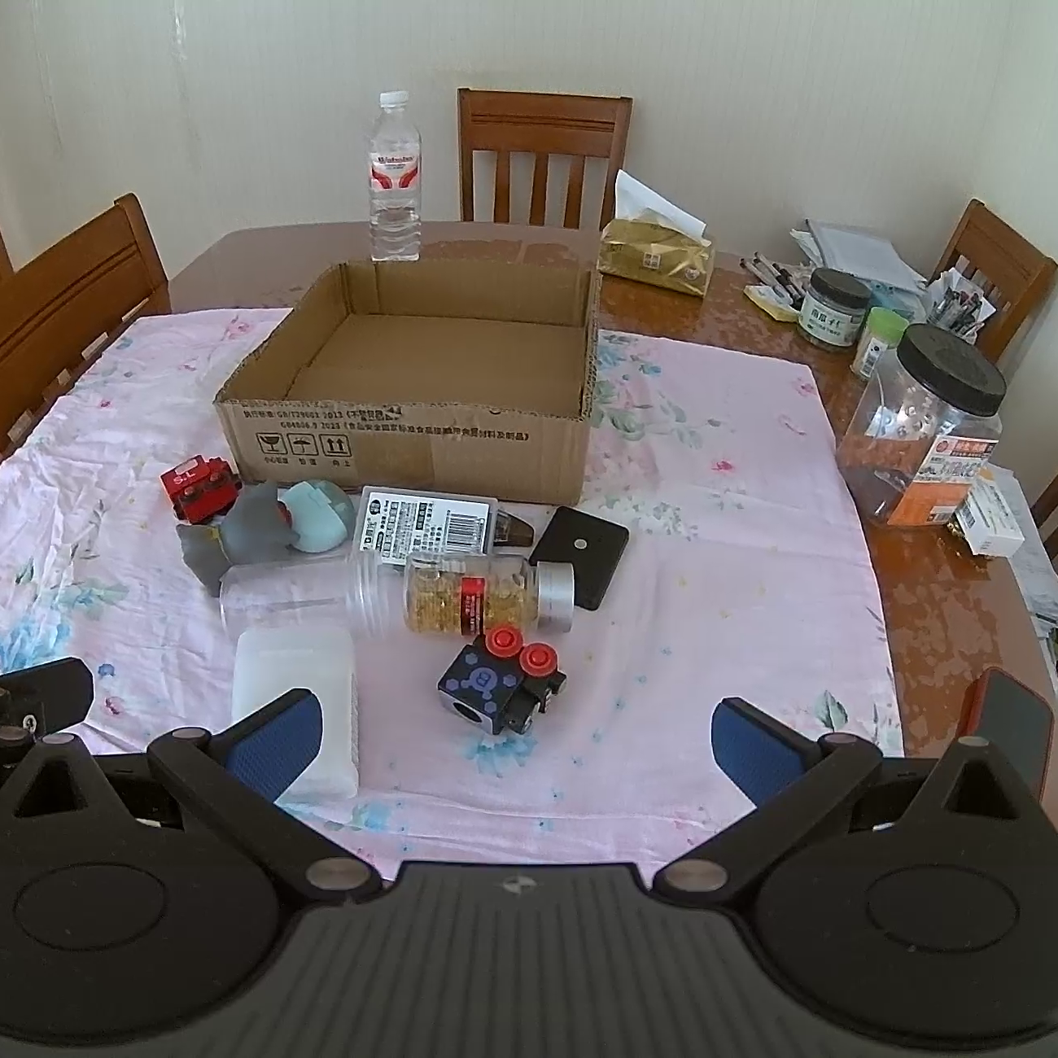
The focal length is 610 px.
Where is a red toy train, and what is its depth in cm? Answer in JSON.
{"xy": [196, 487], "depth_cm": 37.6}
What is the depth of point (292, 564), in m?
0.319
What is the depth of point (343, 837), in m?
0.267
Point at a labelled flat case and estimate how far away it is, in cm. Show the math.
Pixel: (430, 520)
Opposite edges: (356, 524), (494, 535)
Size in pixels = sqrt((494 - 356)^2 + (535 - 524)^2) = 138 px
True size ≈ 8.7 cm
Distance = focal length * true size / size in pixels = 610 * 8.7 / 138 = 38.5 cm
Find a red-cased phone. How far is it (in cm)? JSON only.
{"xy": [1016, 725], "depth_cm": 29.3}
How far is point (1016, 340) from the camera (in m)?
0.934
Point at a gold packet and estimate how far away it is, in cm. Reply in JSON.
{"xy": [657, 251], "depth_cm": 61.4}
